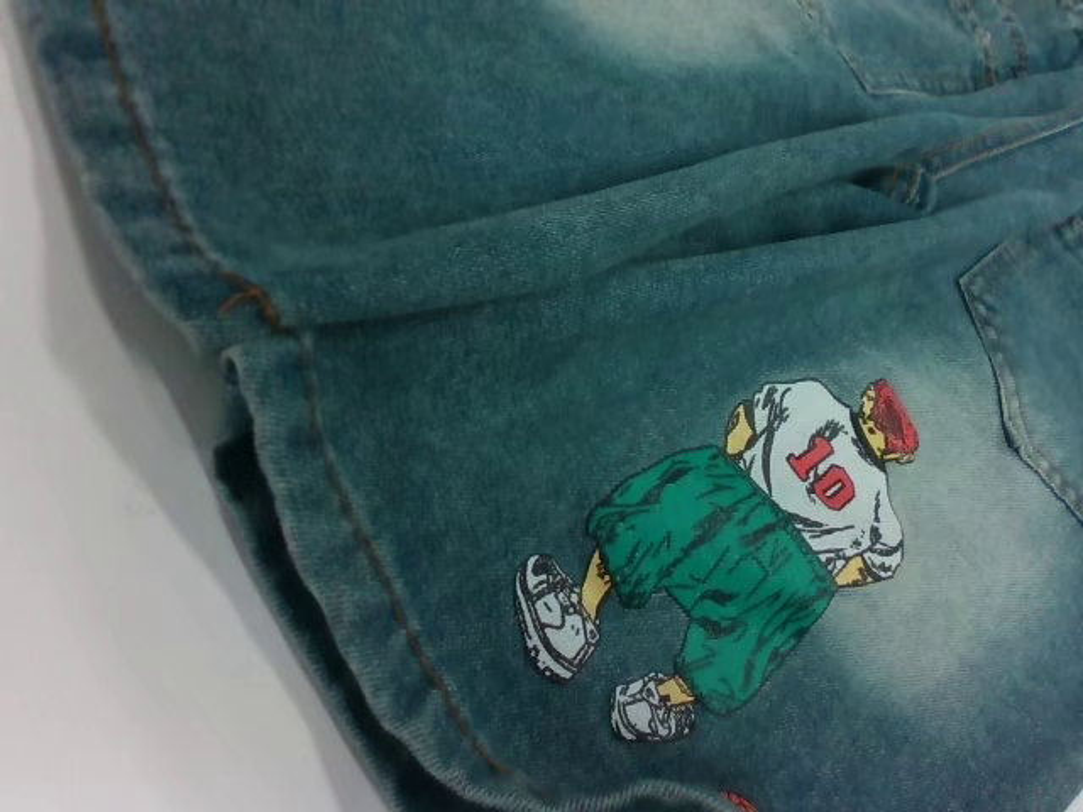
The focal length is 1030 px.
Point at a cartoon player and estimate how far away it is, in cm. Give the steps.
Pixel: (750, 528)
Opposite edges: (662, 462), (801, 637)
Apparent size = sqrt((801 - 662)^2 + (637 - 462)^2) = 223 px
True size ≈ 5.6 cm
Distance from the camera = focal length * true size / apparent size = 1030 * 5.6 / 223 = 25.9 cm
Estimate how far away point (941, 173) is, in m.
0.335
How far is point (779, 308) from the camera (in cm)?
28.5
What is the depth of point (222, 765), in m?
0.166
